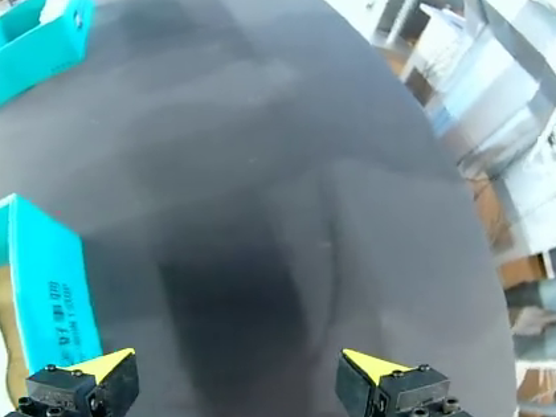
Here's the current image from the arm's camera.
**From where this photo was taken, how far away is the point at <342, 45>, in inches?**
21.6

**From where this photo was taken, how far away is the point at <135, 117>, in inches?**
15.4

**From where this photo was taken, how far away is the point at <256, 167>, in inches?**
15.1

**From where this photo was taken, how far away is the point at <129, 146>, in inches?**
14.5

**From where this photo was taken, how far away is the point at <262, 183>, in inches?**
14.8

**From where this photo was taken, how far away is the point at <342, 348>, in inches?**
12.1

